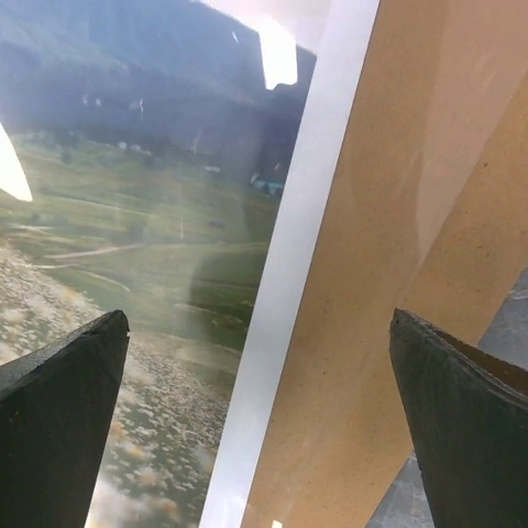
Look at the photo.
Taken left-right from the claw, the pane at (144, 92) is located 1.7 inches to the left.
In the gripper's forward direction, the gap from the tips to the pane at (144, 92) measures 3.2 inches.
